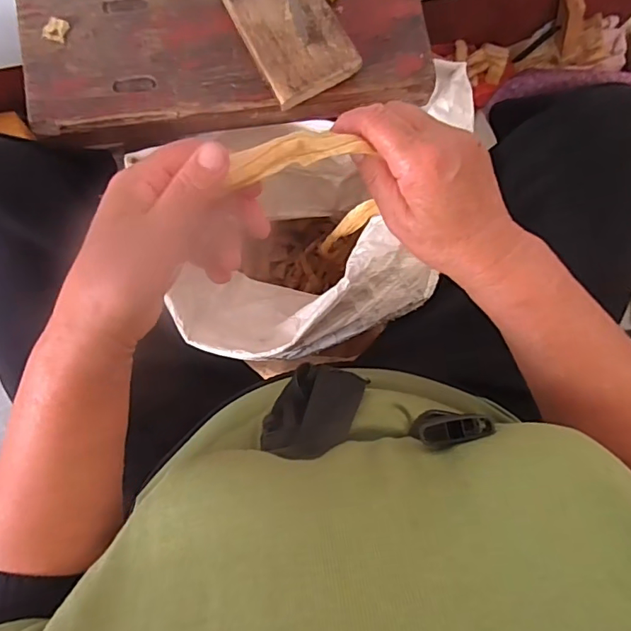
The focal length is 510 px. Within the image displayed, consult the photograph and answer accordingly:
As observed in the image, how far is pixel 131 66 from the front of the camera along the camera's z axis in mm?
441

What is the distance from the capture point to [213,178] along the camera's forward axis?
25.7 cm

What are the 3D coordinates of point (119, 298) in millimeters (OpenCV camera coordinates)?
(-97, -8, 243)

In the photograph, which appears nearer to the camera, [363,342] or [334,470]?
[334,470]

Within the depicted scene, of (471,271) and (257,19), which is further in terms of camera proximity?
(257,19)

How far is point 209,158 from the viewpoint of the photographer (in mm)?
254

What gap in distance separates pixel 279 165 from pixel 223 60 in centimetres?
23.0

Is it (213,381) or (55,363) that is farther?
(213,381)

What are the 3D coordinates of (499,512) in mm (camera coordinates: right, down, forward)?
(77, 84, 219)

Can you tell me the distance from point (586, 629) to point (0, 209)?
0.41m

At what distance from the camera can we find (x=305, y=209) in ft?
1.99

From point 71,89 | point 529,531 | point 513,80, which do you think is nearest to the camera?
point 529,531

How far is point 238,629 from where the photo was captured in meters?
0.18

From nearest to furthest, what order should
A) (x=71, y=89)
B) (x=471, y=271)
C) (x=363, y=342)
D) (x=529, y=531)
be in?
(x=529, y=531), (x=471, y=271), (x=71, y=89), (x=363, y=342)

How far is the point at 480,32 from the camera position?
2.798 feet

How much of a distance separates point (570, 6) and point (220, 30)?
1.938 ft

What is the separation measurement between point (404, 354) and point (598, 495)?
0.29 metres

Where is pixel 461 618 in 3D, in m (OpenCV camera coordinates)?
(0.050, 0.105, 0.177)

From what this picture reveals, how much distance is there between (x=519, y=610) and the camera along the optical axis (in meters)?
0.18

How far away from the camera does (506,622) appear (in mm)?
174

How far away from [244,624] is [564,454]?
0.559ft

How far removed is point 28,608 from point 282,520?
153mm

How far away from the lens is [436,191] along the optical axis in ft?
0.97
